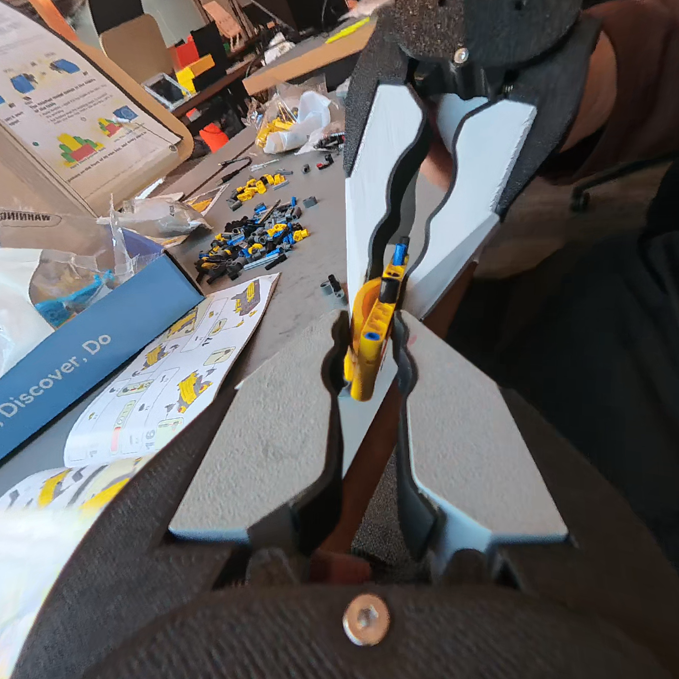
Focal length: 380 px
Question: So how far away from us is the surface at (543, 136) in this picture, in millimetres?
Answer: 138

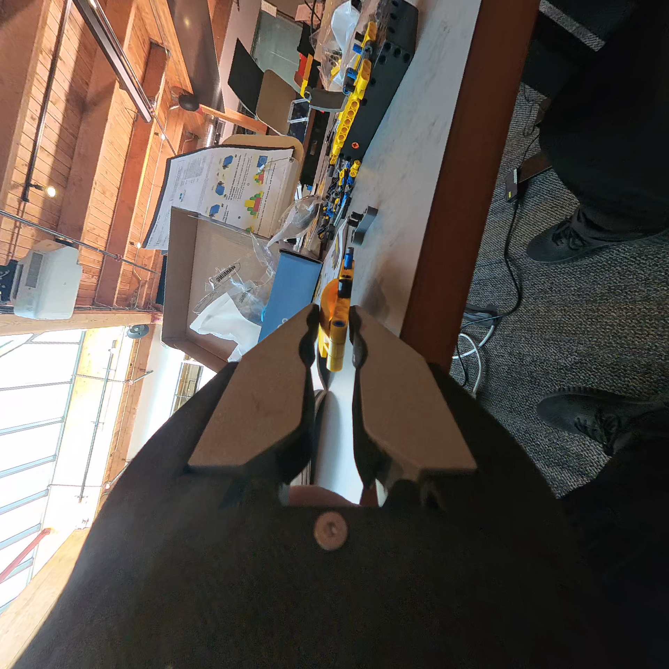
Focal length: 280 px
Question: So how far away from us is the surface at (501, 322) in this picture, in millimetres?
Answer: 913

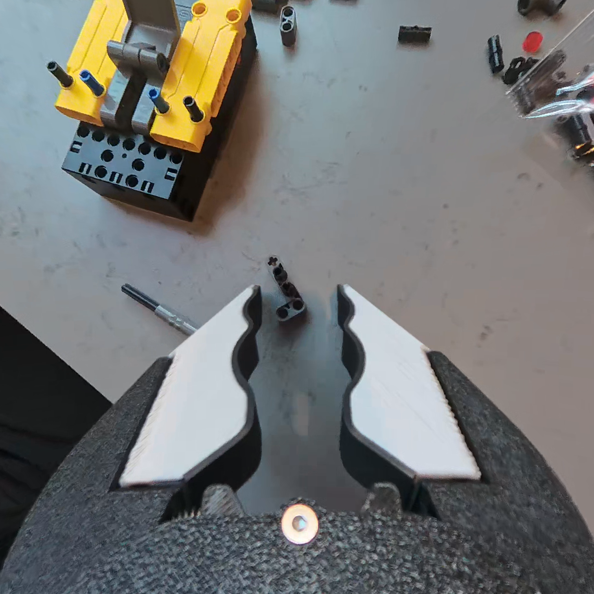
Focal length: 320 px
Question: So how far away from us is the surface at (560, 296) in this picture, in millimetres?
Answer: 143

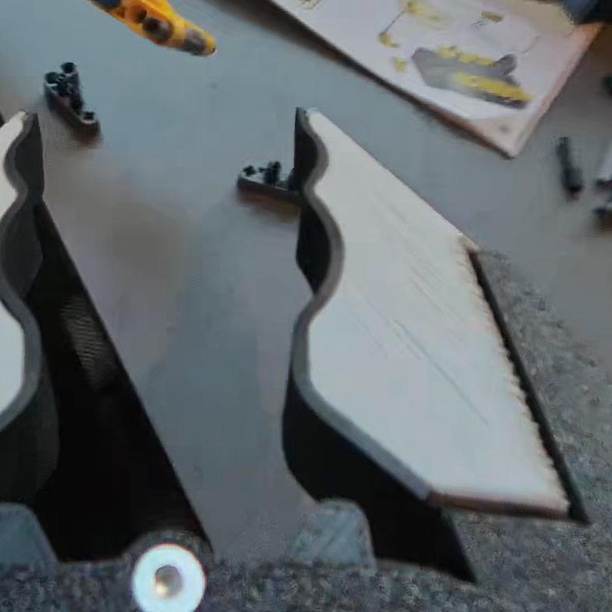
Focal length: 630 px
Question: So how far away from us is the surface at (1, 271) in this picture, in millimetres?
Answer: 84

